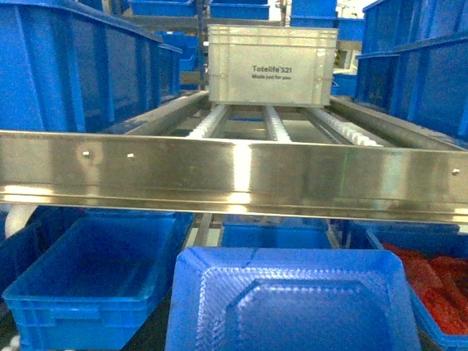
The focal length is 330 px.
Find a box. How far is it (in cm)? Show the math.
Pixel: (261, 65)
Endpoints: (209, 63), (333, 68)
Size in the image = √((333 − 209)² + (68 − 63)²) = 124 px
True size ≈ 36.4 cm
Depth = focal length × true size / size in the image = 330 × 36.4 / 124 = 96.9 cm
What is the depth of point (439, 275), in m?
1.00
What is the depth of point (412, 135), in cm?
55.7
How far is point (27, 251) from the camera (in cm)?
101.8
